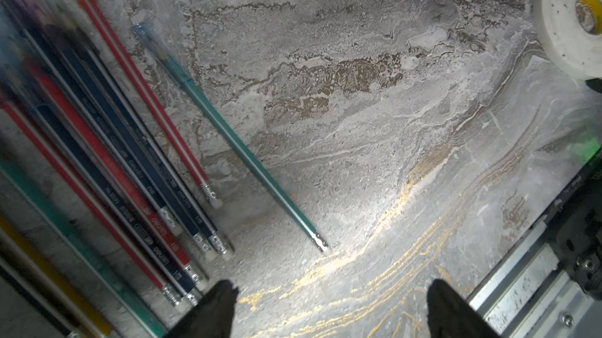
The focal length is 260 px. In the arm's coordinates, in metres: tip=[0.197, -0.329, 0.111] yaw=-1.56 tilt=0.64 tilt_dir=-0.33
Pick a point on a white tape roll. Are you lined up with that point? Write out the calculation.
White tape roll: at (584, 14)
Going straight down, the gripper lands at: (300, 242)
Error right in the picture ≈ 0.287 m
Error up in the picture ≈ 0.202 m
Picture right, in the arm's axes = (cos(yaw), sin(yaw)) = (cos(-1.56), sin(-1.56)) = (0.011, -1.000)
Picture up, in the arm's axes = (-sin(yaw), cos(yaw)) = (1.000, 0.011)
Move = error right × picture right + error up × picture up = 0.287 × (0.011, -1.000) + 0.202 × (1.000, 0.011) = (0.205, -0.285) m
Target = tip + move = (0.197, -0.329) + (0.205, -0.285) = (0.402, -0.614) m
Length of the move = √(0.205² + (-0.285)²) = 0.351 m
Lined up (within 0.02 m)? 0.351 ≥ 0.02, so no
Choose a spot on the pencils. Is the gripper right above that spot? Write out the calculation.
Pencils: at (97, 155)
Going straight down, the gripper lands at: (300, 242)
Error right in the picture ≈ -0.129 m
Error up in the picture ≈ 0.055 m
Picture right, in the arm's axes = (cos(yaw), sin(yaw)) = (cos(-1.56), sin(-1.56)) = (0.011, -1.000)
Picture up, in the arm's axes = (-sin(yaw), cos(yaw)) = (1.000, 0.011)
Move = error right × picture right + error up × picture up = -0.129 × (0.011, -1.000) + 0.055 × (1.000, 0.011) = (0.054, 0.130) m
Target = tip + move = (0.197, -0.329) + (0.054, 0.130) = (0.251, -0.199) m
Length of the move = √(0.054² + 0.130²) = 0.141 m
Lined up (within 0.02 m)? 0.141 ≥ 0.02, so no
